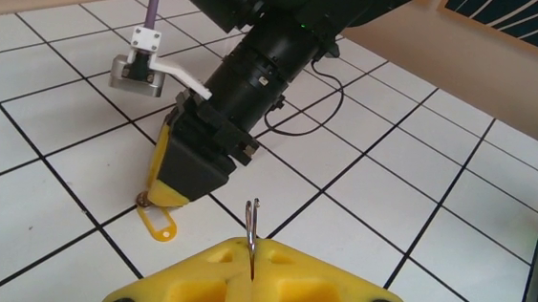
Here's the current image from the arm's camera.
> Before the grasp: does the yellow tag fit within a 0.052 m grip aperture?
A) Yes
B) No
A)
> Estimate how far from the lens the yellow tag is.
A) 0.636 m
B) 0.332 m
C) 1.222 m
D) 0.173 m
B)
